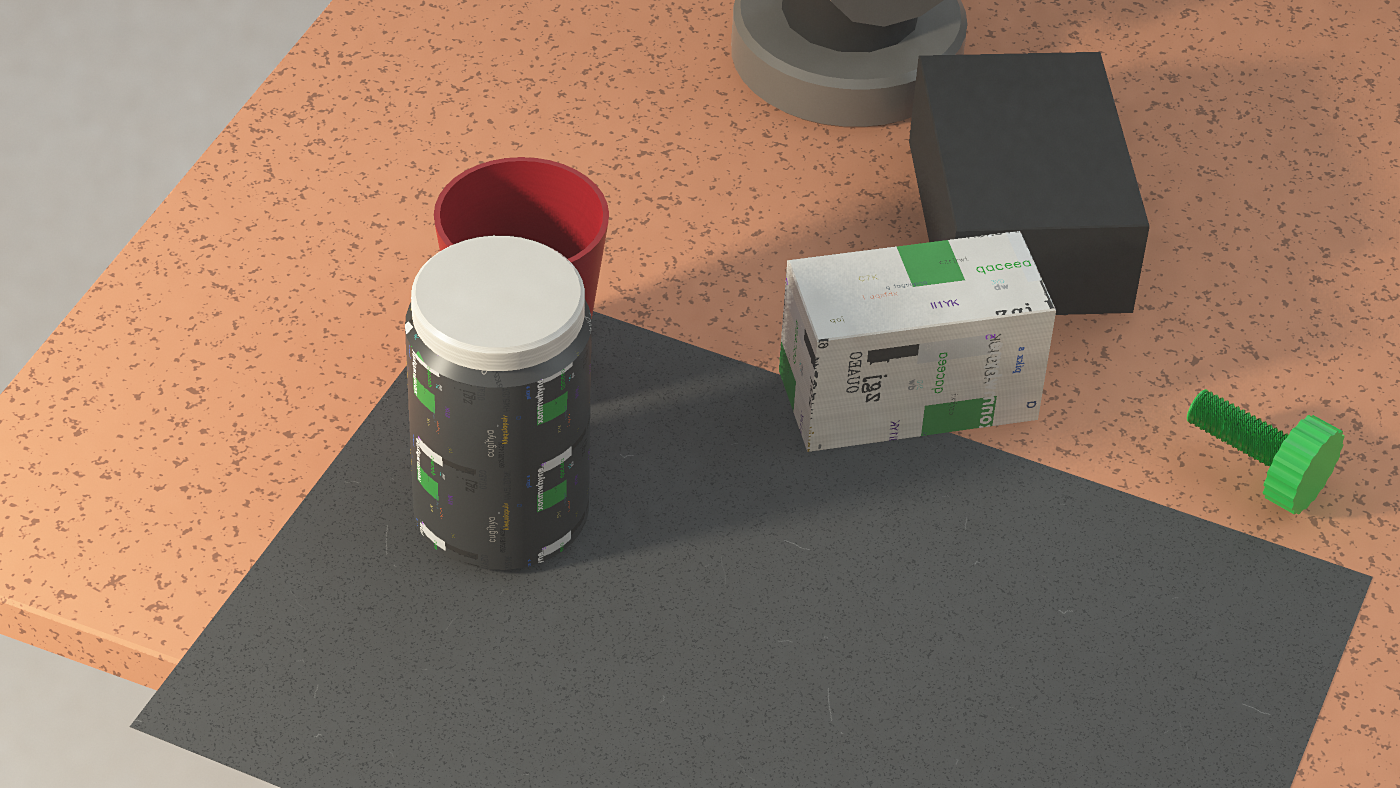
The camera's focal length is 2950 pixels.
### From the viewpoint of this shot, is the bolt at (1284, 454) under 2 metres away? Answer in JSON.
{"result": true}

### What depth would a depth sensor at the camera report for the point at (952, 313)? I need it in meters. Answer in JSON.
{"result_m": 1.46}

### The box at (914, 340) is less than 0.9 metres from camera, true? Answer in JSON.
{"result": false}

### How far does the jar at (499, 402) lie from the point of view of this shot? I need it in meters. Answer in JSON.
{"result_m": 1.35}

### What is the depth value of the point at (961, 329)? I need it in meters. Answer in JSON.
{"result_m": 1.46}

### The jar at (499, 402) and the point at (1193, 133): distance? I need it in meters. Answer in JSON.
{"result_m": 0.53}

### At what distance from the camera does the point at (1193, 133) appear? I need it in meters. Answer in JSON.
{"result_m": 1.70}

